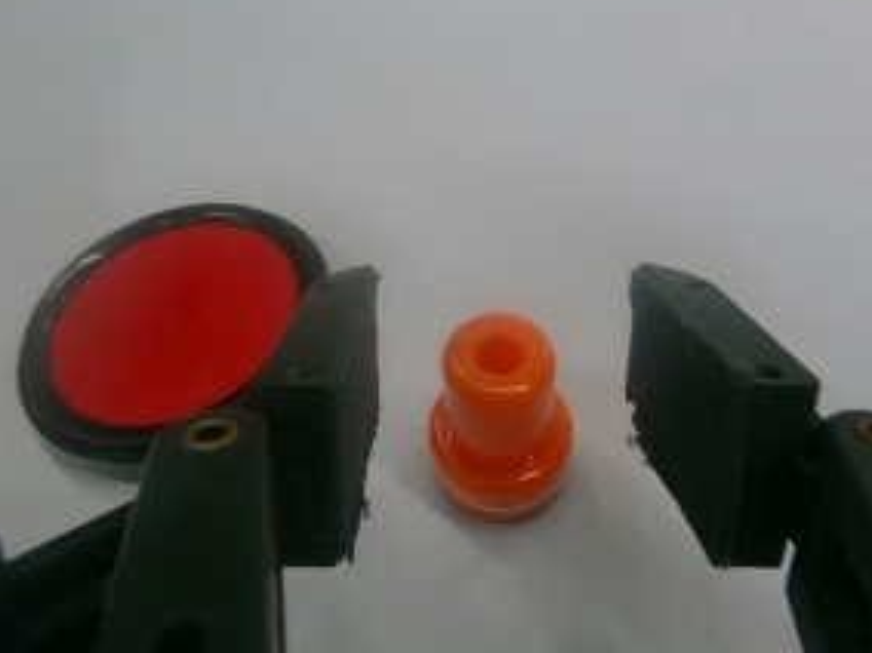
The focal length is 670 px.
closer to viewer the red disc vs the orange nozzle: the orange nozzle
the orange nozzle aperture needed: 24 millimetres
